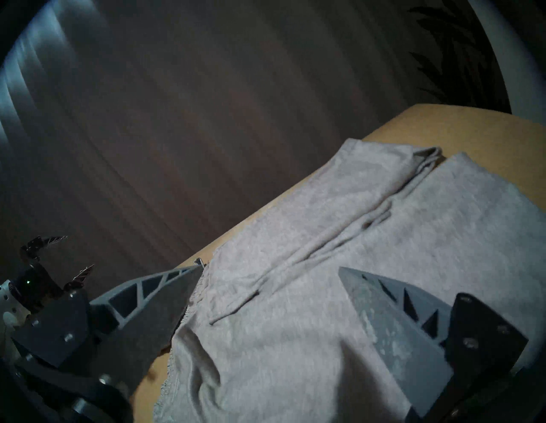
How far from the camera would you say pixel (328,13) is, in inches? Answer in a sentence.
In this image, the depth of pixel (328,13) is roughly 29.4 inches.
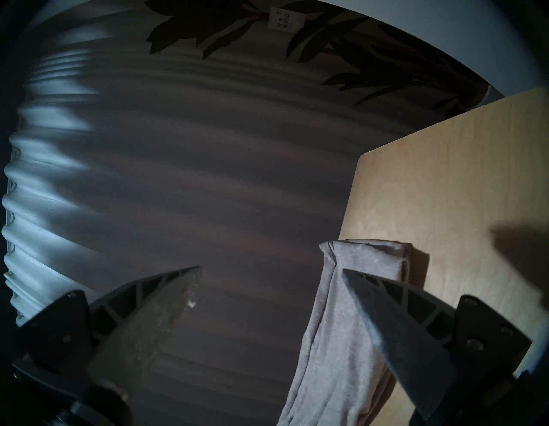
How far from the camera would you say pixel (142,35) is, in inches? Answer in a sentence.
In this image, the depth of pixel (142,35) is roughly 35.1 inches.
